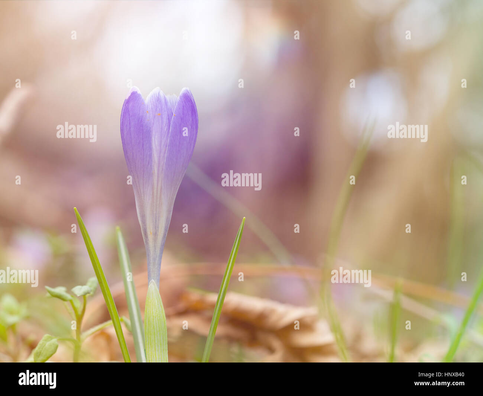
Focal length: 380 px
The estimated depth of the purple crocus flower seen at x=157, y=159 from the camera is 4 in.
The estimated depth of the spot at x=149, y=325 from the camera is 4 in.
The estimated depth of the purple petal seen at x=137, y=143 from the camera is 4 in.
